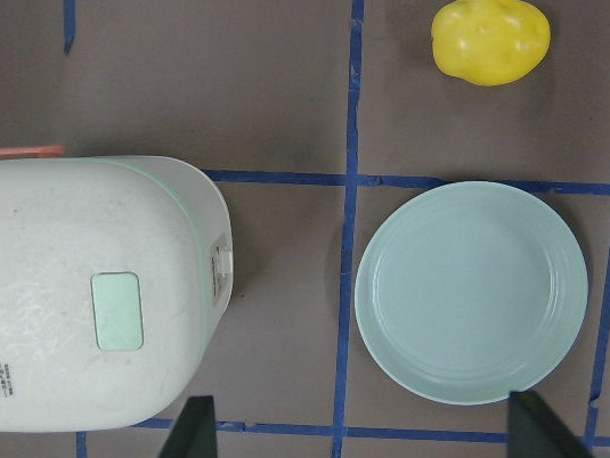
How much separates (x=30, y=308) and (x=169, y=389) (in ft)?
0.297

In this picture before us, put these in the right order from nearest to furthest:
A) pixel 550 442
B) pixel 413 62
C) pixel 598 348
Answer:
pixel 550 442
pixel 413 62
pixel 598 348

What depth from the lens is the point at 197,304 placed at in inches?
12.60

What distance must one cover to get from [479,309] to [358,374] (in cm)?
12.8

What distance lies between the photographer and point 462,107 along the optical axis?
45.0cm

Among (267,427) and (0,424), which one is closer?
(0,424)

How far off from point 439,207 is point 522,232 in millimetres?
78

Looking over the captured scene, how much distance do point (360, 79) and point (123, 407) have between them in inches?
12.25

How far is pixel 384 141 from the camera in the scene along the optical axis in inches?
18.08

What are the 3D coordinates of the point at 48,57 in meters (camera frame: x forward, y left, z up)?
(0.460, 0.222, 0.149)

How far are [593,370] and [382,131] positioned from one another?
0.984 feet

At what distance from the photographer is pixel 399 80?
1.473 feet

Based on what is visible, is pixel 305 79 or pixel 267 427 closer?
pixel 305 79

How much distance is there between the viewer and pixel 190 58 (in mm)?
454

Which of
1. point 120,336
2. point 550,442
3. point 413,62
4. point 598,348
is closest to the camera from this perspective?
point 550,442

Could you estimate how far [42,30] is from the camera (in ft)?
1.496

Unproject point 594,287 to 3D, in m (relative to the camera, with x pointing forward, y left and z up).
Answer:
(0.473, -0.265, -0.054)

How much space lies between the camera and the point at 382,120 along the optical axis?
0.456m

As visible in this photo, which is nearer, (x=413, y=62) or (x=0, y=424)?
(x=0, y=424)

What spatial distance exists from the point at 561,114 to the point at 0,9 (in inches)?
19.38

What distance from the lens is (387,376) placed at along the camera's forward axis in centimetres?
49.6

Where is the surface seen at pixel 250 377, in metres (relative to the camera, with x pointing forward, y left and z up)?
(0.505, 0.052, -0.141)

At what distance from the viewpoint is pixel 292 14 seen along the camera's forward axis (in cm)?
44.3
